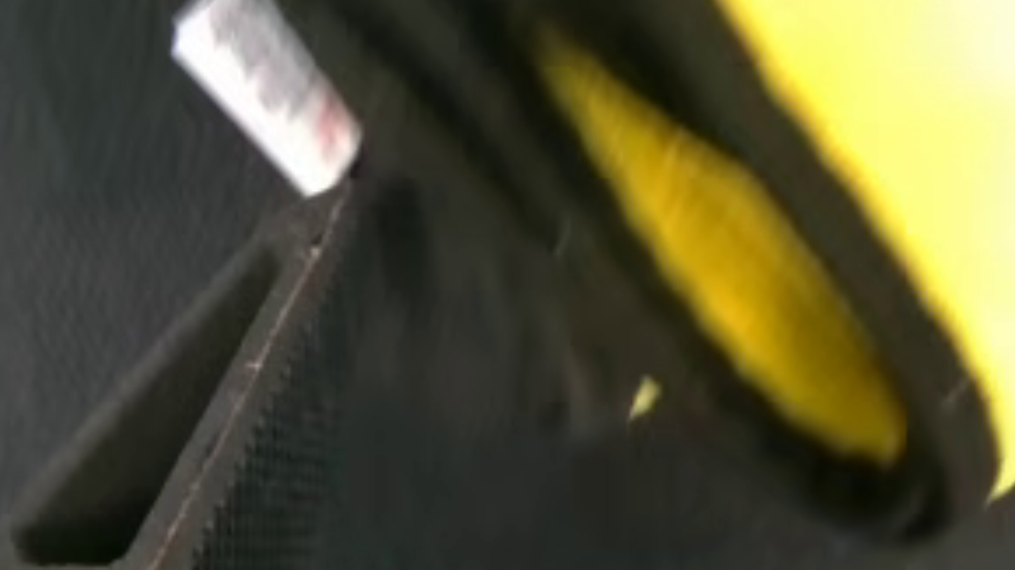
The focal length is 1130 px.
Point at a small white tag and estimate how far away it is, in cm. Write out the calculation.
Pixel: (236, 43)
Opposite edges: (234, 117), (306, 50)
Span in pixels = sqrt((306 - 234)^2 + (117 - 50)^2) = 98 px
Physical span ≈ 1.1 cm
Depth = focal length * physical span / span in pixels = 1130 * 1.1 / 98 = 12.7 cm
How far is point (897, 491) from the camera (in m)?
0.12
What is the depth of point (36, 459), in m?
0.13
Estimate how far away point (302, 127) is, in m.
0.13
